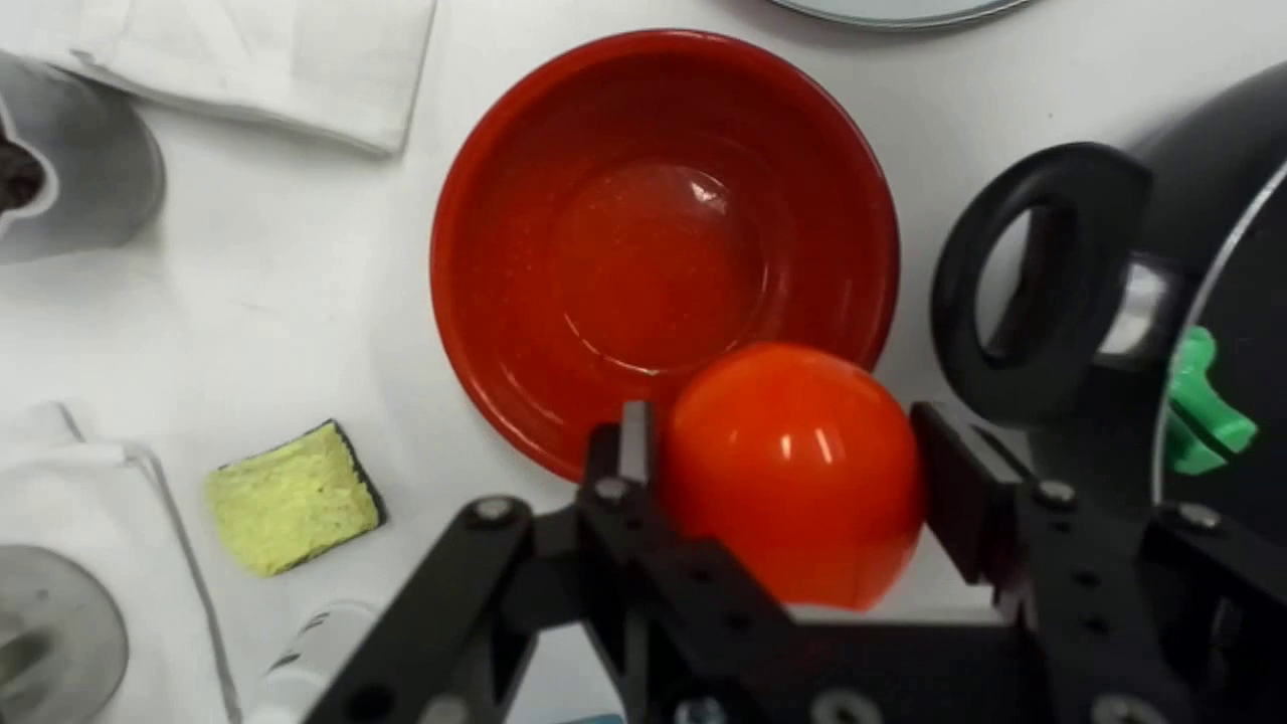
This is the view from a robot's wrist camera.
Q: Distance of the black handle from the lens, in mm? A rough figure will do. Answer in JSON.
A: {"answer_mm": 193}
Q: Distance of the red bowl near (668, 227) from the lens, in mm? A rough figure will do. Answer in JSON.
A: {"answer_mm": 305}
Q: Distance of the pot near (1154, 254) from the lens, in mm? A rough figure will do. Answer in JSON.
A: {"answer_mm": 209}
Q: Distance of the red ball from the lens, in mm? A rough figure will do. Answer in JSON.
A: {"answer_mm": 140}
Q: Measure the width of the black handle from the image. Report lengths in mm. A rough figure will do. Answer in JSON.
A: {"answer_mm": 52}
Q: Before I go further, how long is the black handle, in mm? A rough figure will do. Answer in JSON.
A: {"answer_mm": 76}
